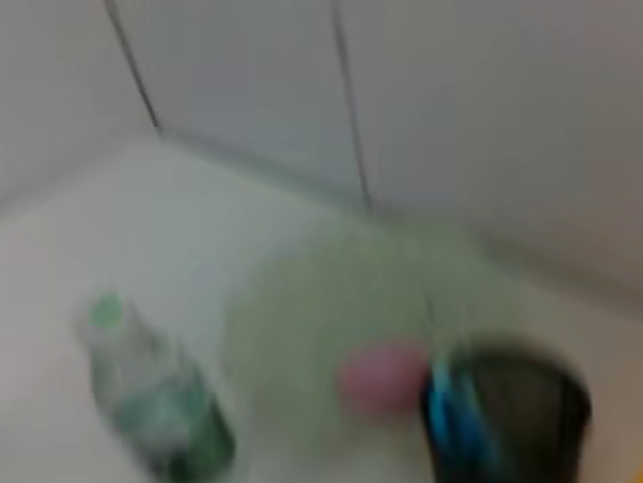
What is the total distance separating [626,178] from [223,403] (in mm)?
341

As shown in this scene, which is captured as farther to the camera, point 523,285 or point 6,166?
point 6,166

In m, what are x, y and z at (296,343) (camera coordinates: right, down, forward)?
(-0.020, 0.083, 0.512)

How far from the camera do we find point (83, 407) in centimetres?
52.7

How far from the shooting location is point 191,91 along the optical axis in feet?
2.55

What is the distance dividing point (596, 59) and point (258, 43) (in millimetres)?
341

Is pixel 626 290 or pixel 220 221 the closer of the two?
pixel 626 290

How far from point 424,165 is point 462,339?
0.525 feet

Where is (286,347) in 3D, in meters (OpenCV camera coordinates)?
(-0.028, 0.086, 0.507)

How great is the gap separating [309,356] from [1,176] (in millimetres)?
499

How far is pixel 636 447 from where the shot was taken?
0.41m

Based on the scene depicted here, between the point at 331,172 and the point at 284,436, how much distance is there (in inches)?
11.95

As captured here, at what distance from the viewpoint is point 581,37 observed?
15.78 inches

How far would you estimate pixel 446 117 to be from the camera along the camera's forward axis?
20.29 inches

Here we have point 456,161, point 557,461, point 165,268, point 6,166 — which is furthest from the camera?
point 6,166

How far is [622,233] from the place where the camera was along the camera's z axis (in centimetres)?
46.4

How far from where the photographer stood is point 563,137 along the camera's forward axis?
450mm

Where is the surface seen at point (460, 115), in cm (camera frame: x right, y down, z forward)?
(11.1, -10.0, 50.3)

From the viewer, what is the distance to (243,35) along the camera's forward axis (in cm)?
64.2

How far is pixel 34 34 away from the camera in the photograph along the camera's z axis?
74.3 cm

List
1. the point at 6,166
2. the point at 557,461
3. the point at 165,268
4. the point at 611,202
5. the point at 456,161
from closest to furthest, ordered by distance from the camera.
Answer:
1. the point at 557,461
2. the point at 611,202
3. the point at 456,161
4. the point at 165,268
5. the point at 6,166

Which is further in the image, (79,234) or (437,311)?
(79,234)

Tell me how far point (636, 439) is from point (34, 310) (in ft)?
1.83
